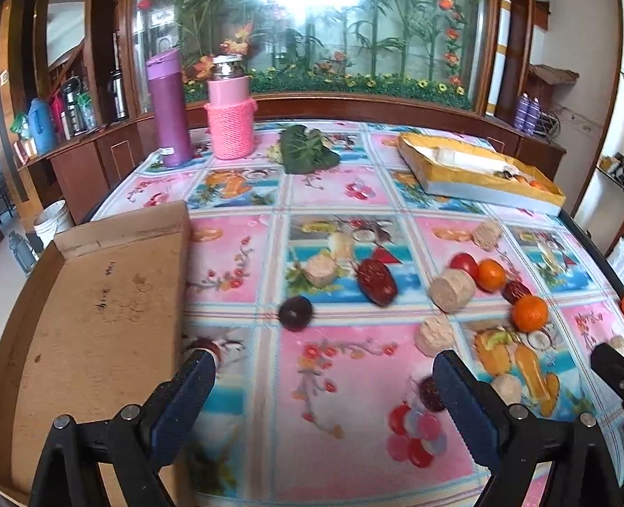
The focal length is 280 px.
i need the depth for pixel column 406, row 305
(A) 9 inches
(B) 6 inches
(A) 9 inches
Tell me the distance from the viewpoint to pixel column 307, row 169.
(A) 16 inches
(B) 8 inches
(A) 16 inches
Of pixel column 210, row 260 and pixel column 373, row 271, which lies nearer to the camera?
(A) pixel column 210, row 260
(B) pixel column 373, row 271
(B) pixel column 373, row 271
Quick one: depth of pixel column 542, row 123?
(A) 41 inches
(B) 28 inches
(C) 14 inches
(D) 20 inches
(A) 41 inches
Tell me the distance between pixel column 373, row 271 and pixel column 294, row 292.
(A) 1 inch
(B) 4 inches
(C) 2 inches
(D) 3 inches
(D) 3 inches
